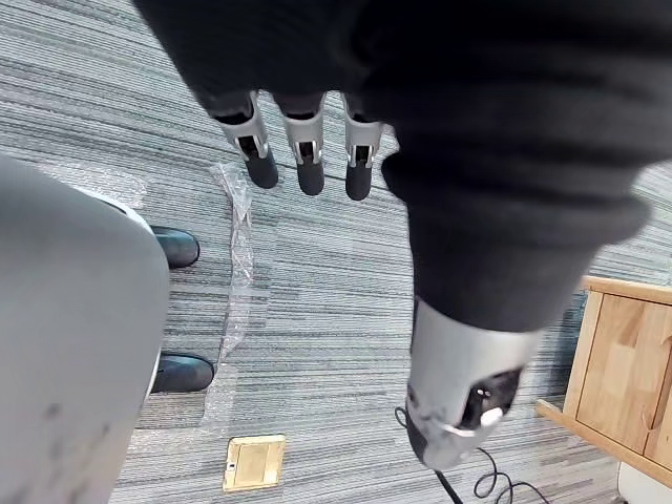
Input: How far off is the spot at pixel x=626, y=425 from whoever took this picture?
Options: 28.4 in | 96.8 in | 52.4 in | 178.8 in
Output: 28.4 in
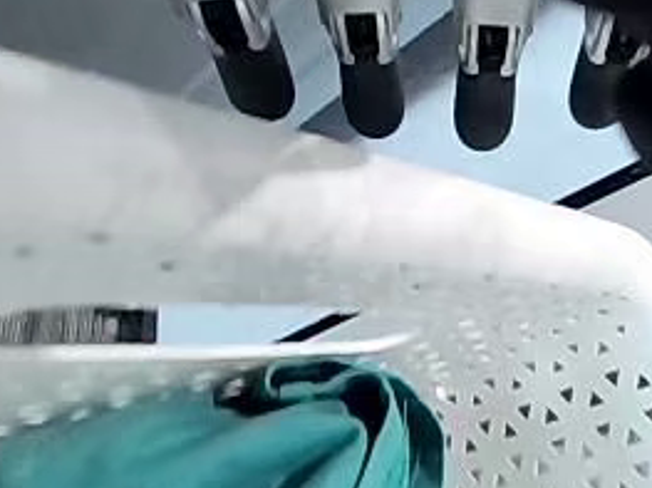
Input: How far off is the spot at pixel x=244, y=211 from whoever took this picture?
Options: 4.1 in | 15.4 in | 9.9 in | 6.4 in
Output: 4.1 in
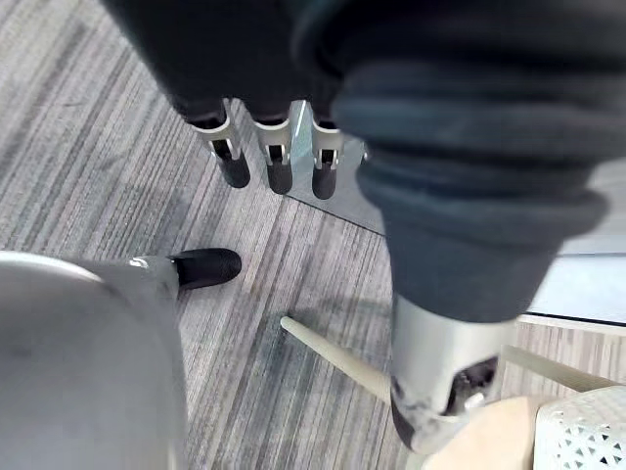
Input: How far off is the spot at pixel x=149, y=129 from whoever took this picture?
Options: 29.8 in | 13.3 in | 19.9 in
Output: 19.9 in
